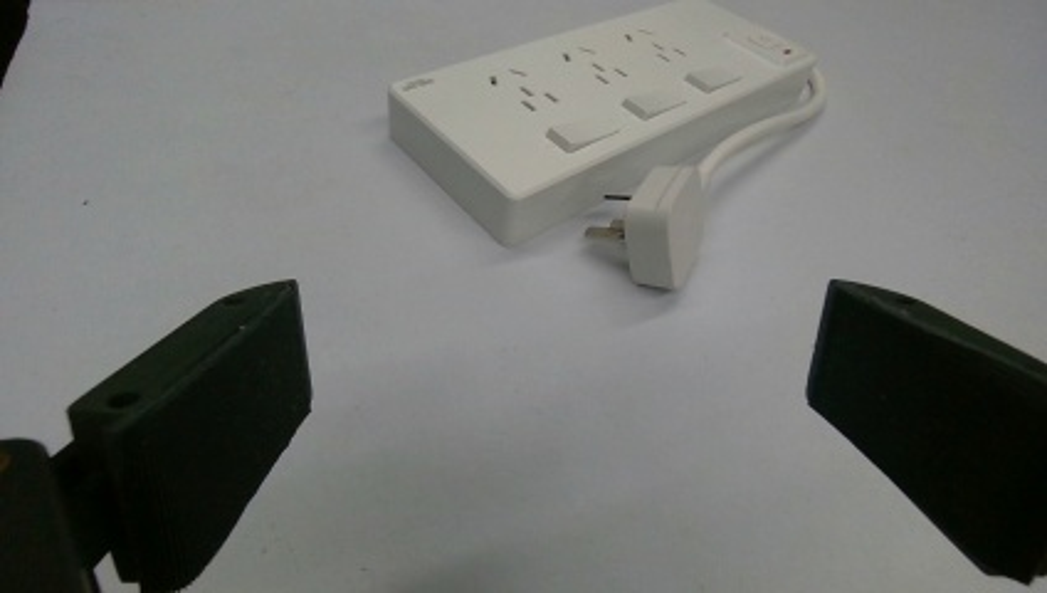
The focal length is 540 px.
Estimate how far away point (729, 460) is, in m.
0.157
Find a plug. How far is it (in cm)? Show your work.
Pixel: (655, 231)
Opposite edges: (636, 281), (653, 169)
Size in the image = sqrt((653 - 636)**2 + (281 - 169)**2) = 113 px
Actual size ~ 4.0 cm
Distance = focal length * actual size / size in the image = 540 * 4.0 / 113 = 19.1 cm
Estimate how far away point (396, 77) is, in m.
0.273
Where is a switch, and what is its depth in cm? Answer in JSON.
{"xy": [571, 137], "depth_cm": 20.7}
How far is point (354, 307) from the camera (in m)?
0.179
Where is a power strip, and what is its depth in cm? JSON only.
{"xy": [539, 127], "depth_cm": 21.5}
